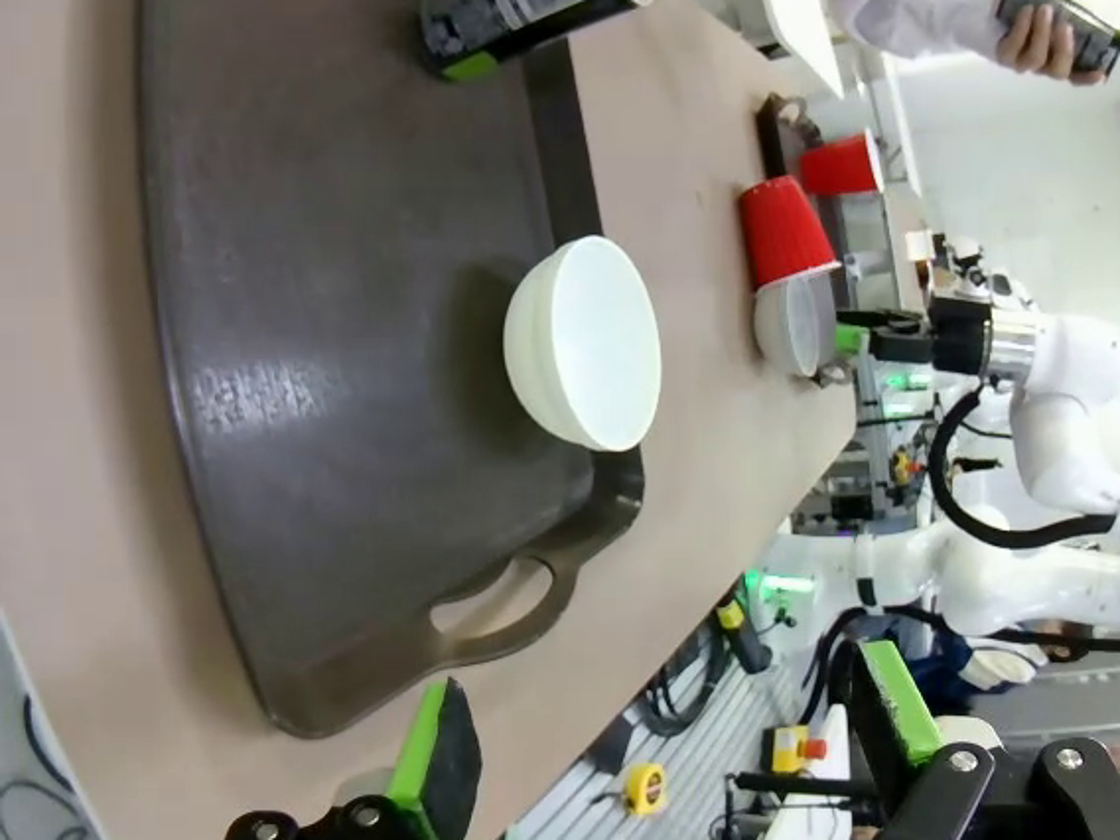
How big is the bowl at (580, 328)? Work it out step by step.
Actual size ≈ 10.0 cm
Edges: (574, 242), (589, 446)
Size in the image = √((589 − 574)² + (446 − 242)²) = 205 px
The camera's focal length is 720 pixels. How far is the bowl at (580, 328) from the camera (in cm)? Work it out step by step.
Distance = focal length × actual size / size in the image = 720 × 10.0 / 205 = 35.1 cm
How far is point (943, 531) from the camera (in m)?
1.007
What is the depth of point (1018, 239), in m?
4.245
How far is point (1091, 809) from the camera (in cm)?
7.0
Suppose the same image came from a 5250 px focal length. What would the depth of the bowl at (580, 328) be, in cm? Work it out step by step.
Distance = focal length × actual size / size in the image = 5250 × 10.0 / 205 = 256.1 cm
